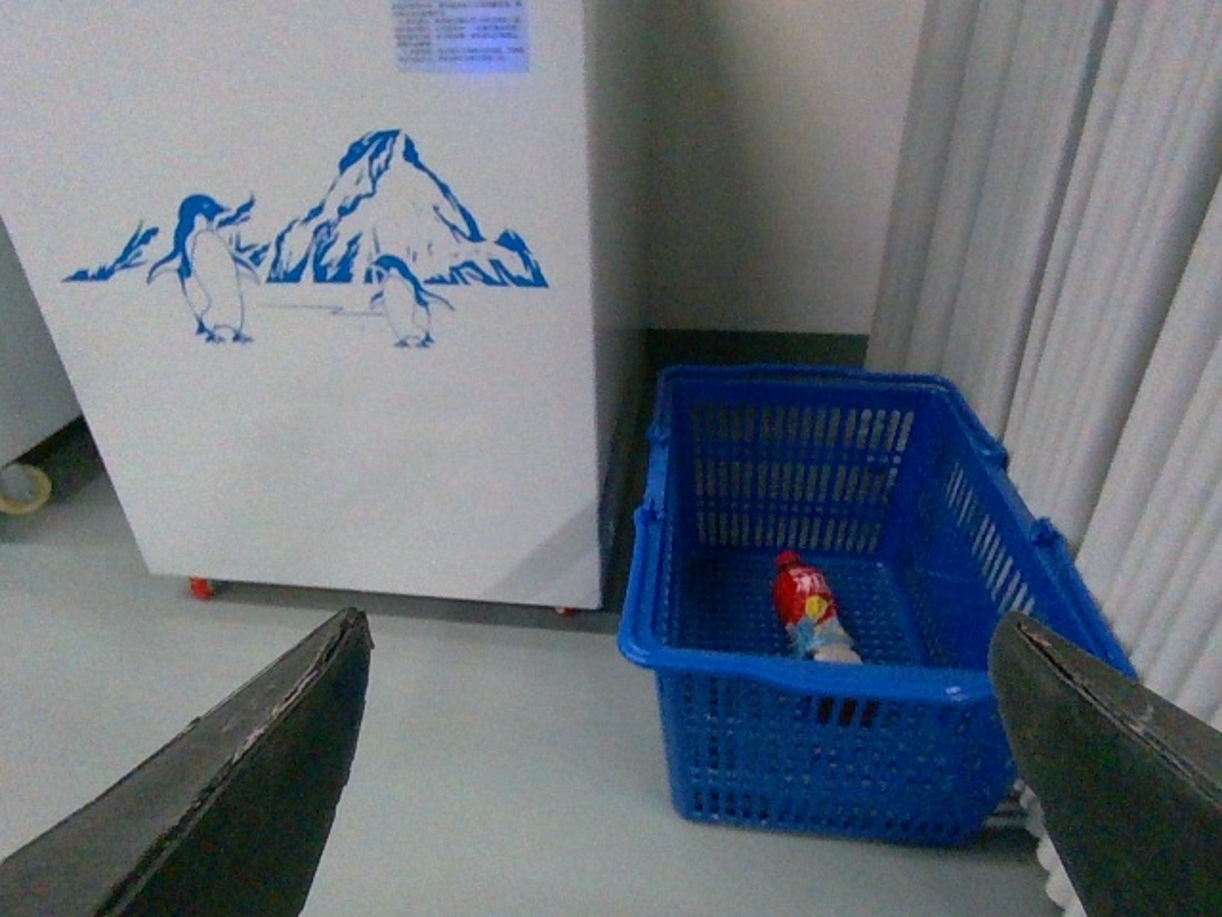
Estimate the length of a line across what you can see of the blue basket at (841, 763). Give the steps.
True span ≈ 33.5 cm
Edges: (628, 581), (1109, 629)
Span in pixels = √((1109 - 628)² + (629 - 581)²) = 483 px
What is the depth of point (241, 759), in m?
0.072
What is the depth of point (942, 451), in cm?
80.3
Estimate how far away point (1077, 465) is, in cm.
57.5
